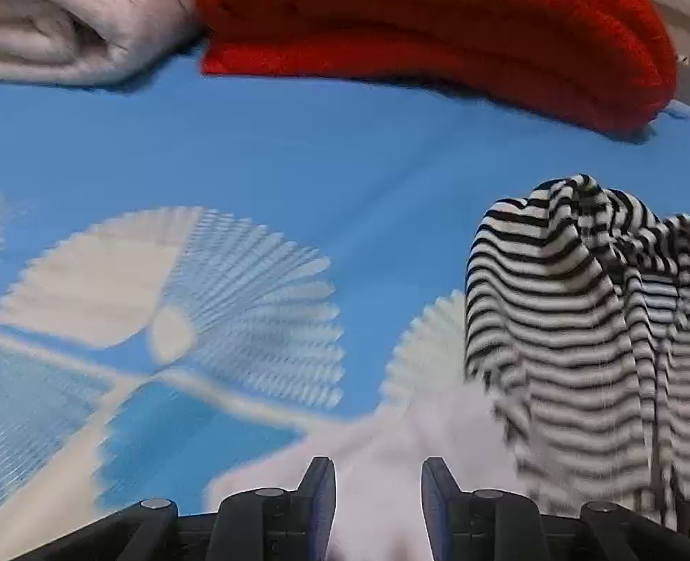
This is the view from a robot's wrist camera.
what is distance of pixel 524,139 to the camera
I need it in metres. Roughly is fine. Digits only. 0.52
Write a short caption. A black gripper reaches over a blue patterned sheet with a striped garment and folded red fabric.
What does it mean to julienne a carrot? Cut it into thin strips
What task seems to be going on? A robot gripper seems to be handling or sorting cloth items on a bed.
Distance of the striped hood near 614,353 from the lens, in metres? Roughly is fine. Digits only. 0.31
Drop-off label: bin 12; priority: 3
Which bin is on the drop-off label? The drop-off label says bin 12.
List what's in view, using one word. Textiles
Need depth of pixel 210,351 from the camera. I need it in metres. Roughly is fine. Digits only. 0.31
